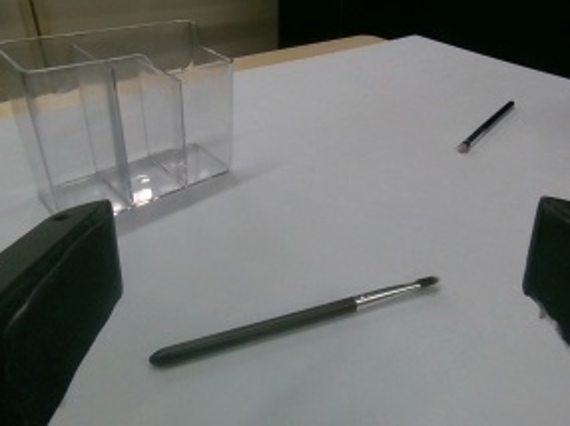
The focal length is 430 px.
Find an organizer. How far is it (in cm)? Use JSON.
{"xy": [122, 90], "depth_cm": 24.0}
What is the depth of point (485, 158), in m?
0.375
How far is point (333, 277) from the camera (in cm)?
24.3
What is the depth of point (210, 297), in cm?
22.6
